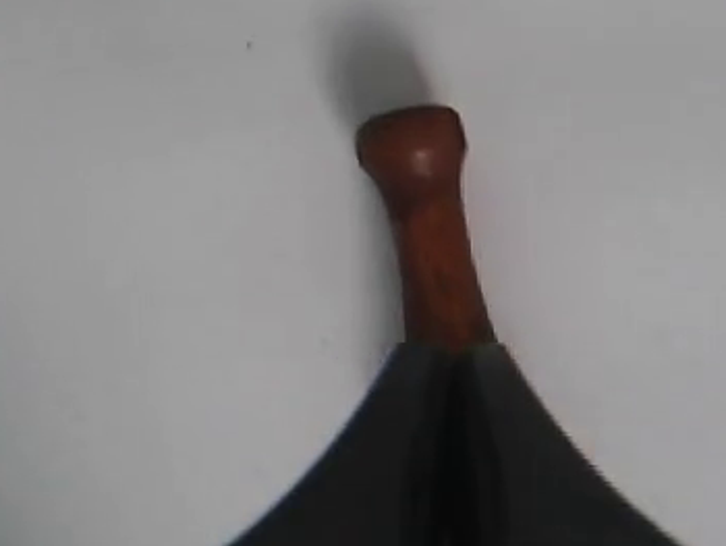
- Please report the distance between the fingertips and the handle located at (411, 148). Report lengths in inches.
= 3.7
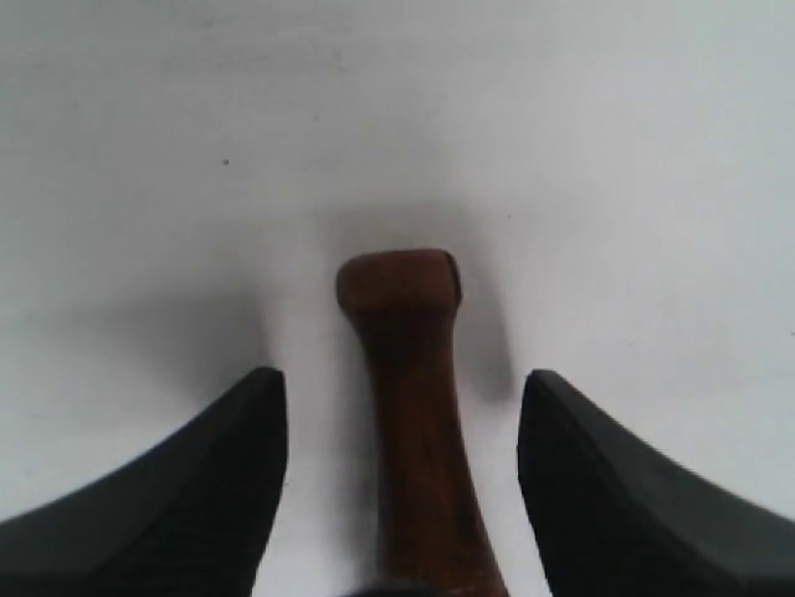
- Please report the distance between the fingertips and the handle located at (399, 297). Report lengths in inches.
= 1.1
